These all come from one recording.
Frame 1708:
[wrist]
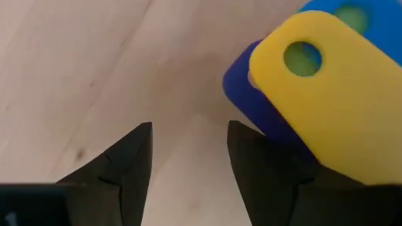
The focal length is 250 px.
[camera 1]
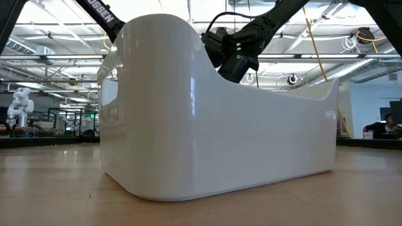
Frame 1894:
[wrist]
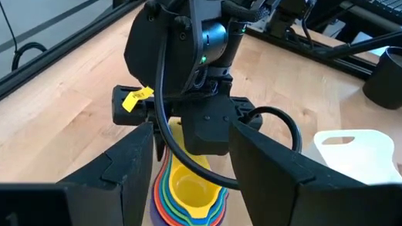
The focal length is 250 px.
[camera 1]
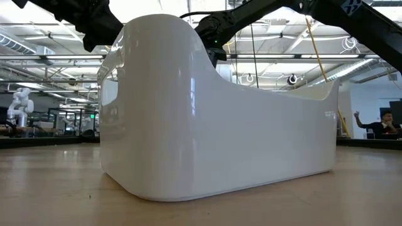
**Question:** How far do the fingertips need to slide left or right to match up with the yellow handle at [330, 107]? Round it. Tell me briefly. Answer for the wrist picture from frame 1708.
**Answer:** 3 cm right or so.

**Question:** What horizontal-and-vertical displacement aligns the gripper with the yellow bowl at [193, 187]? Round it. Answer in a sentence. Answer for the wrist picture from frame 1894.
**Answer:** You'd go 2 cm right and 12 cm down.

